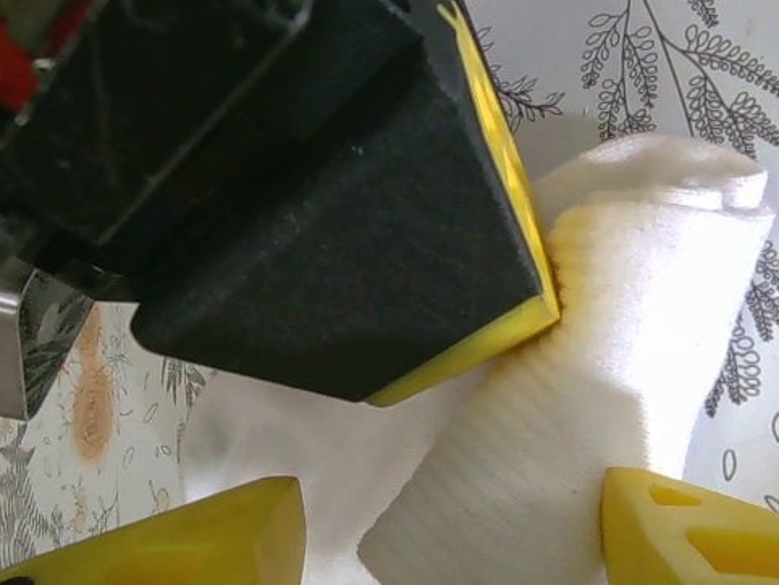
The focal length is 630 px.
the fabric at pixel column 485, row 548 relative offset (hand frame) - Right by 0.2 inches / down by 0.3 inches / back by 0.0 inches.
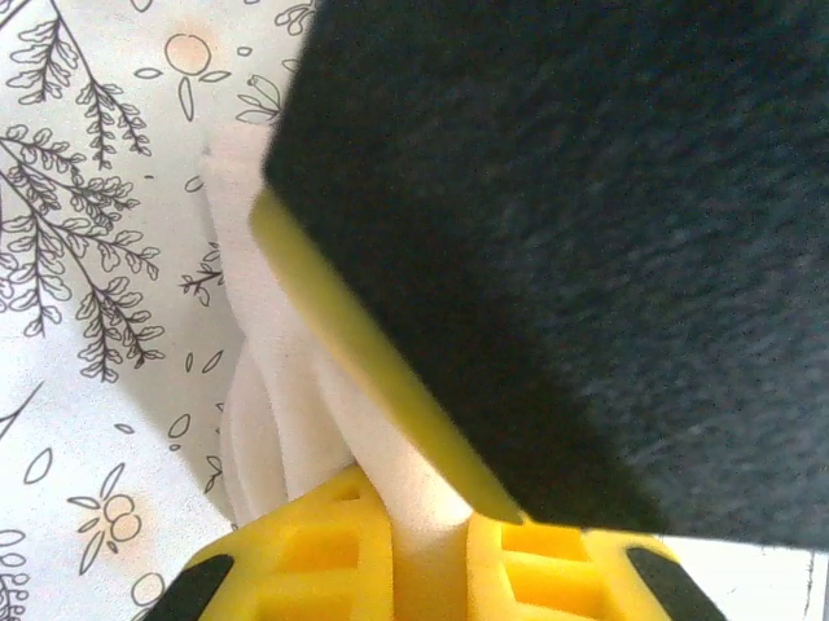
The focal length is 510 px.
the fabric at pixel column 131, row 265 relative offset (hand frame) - Left by 2.3 inches / up by 1.4 inches / forward by 0.9 inches.
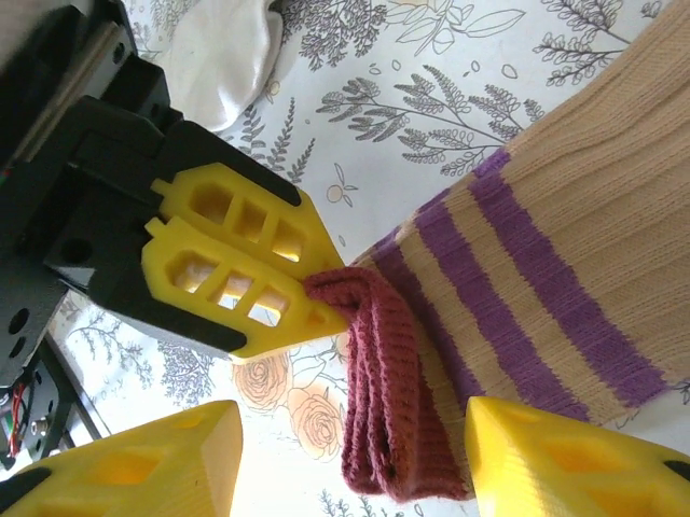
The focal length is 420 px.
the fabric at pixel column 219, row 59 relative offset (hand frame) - Left by 2.8 inches / up by 2.9 inches / forward by 7.4 inches.
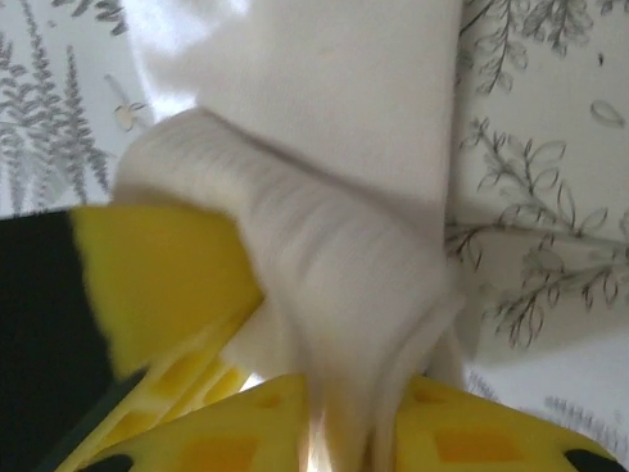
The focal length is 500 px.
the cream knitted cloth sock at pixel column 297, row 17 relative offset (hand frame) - Left by 0.4 inches / up by 2.5 inches / forward by 1.5 inches.
